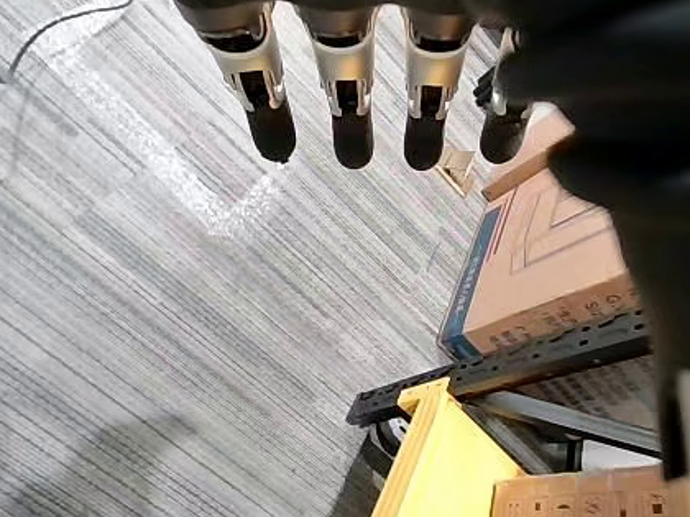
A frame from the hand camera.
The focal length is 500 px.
Between the spot at (408, 484) and the spot at (46, 66), the one that comes first in depth is the spot at (408, 484).
Between the spot at (110, 402) and the spot at (626, 245), the one that comes first in depth is the spot at (626, 245).
Between the spot at (419, 384) and the spot at (145, 488), the one that comes first in depth is the spot at (145, 488).
